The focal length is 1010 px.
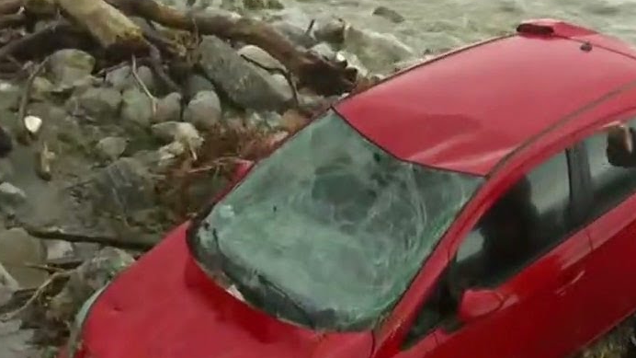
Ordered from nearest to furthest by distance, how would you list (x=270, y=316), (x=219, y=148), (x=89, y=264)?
(x=270, y=316) → (x=89, y=264) → (x=219, y=148)

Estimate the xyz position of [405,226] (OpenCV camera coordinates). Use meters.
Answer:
(0.43, 0.24, 4.99)

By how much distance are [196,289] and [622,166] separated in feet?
7.32

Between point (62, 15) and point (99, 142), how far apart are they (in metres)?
2.25

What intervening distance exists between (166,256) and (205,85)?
413cm

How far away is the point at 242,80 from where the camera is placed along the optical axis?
924 cm

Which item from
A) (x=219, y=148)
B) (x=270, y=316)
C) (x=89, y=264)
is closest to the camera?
(x=270, y=316)

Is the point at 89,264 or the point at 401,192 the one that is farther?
the point at 89,264

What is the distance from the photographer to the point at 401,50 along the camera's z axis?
1223cm

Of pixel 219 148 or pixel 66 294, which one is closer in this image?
pixel 66 294

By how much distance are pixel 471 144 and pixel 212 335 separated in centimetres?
161

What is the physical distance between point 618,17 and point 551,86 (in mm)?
9975

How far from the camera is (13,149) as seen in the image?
338 inches

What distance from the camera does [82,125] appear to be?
8981 mm

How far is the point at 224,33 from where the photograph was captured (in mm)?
10129

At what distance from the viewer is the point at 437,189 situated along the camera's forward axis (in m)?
5.05

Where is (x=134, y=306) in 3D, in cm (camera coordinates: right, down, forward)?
(-92, 64, 515)

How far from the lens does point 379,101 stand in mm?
5642

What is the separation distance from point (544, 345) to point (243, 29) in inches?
220

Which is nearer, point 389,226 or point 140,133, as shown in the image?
point 389,226

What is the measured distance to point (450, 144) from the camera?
5.19 metres

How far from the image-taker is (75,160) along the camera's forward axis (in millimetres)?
8520

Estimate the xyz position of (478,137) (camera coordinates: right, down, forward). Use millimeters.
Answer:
(826, -213, 5193)
